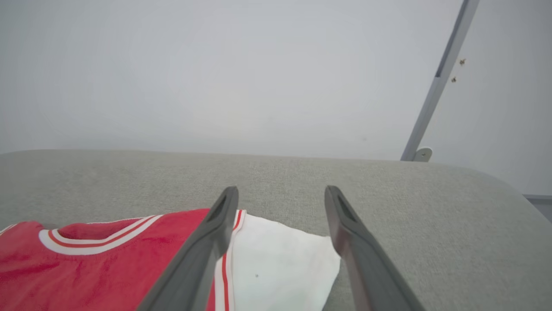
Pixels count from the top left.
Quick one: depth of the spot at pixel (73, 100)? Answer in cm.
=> 49.6 cm.
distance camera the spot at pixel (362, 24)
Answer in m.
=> It's 0.373 m away.
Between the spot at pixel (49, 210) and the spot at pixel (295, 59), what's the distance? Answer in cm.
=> approx 46.1 cm
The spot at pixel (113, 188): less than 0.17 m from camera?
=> nope
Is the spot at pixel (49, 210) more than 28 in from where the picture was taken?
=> nope
